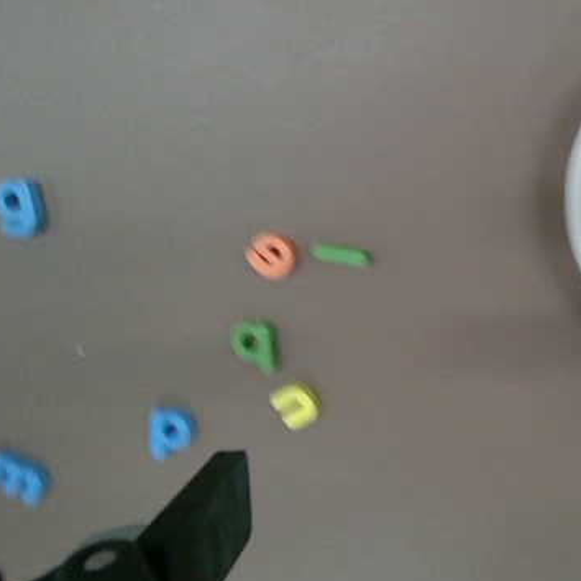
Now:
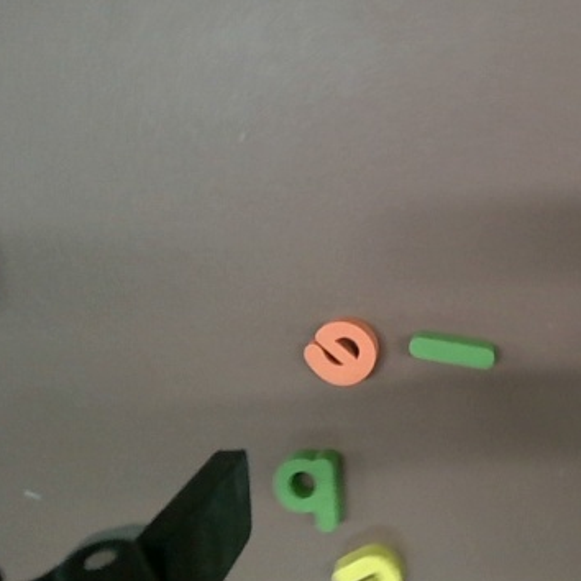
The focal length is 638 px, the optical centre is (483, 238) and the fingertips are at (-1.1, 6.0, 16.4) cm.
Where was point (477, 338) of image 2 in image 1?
[357, 247]
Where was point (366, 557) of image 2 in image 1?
[293, 391]
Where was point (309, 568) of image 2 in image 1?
[257, 398]
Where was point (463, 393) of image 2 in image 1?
[350, 283]
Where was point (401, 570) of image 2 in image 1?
[317, 401]
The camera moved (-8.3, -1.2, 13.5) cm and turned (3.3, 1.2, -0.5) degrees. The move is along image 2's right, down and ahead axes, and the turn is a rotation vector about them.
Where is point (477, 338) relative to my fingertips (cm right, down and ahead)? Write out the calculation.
Same point in image 1: (357, 247)
Lens distortion: small
Without the rotation = (357, 247) rotated by (-3.3, -1.2, 0.5) degrees = (342, 283)
Shift in x = 342 − 477 = -135 px
Pixels from centre = 342 − 483 = -141 px
Depth = (focal length × move right − pixels from centre × move ahead) ÷ shift = (638 × (-8.3) − (-141) × 13.5) ÷ (-135) = (-5295.4 − (-1903.5)) ÷ (-135) = -3391.9 ÷ (-135) = 25.1 cm
Right of the camera = (x − centre x) × depth ÷ focal length = (477 − 483) × 25.1 ÷ 638 = -0.2 cm
Down from the camera = (y − centre y) × depth ÷ focal length = (338 − 238) × 25.1 ÷ 638 = 3.9 cm
From the fingertips = (right, down, depth) − fingertips = (-0.2, 3.9, 25.1) − (-1.1, 6.0, 16.4) = (0.9, -2.1, 8.7) cm
Would closing now pinch that exact spot? no
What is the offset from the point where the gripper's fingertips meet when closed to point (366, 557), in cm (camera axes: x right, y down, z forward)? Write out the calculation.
Same point in image 1: (293, 391)
Lens distortion: small
Without the rotation = (293, 391) rotated by (-3.3, -1.2, 0.5) degrees = (274, 430)
Shift in y = 430 − 557 = -127 px
Pixels from centre = 430 − 238 = 192 px
Depth = (focal length × move down − pixels from centre × move ahead) ÷ shift = (638 × (-1.2) − 192 × 13.5) ÷ (-127) = (-765.6 − 2592) ÷ (-127) = -3357.6 ÷ (-127) = 26.4 cm
Right of the camera ≈ -4.9 cm
Down from the camera ≈ 13.3 cm
From the fingertips = (right, down, depth) − fingertips = (-4.9, 13.3, 26.4) − (-1.1, 6.0, 16.4) = (-3.8, 7.3, 10.0) cm
Would closing now pinch that exact spot? no
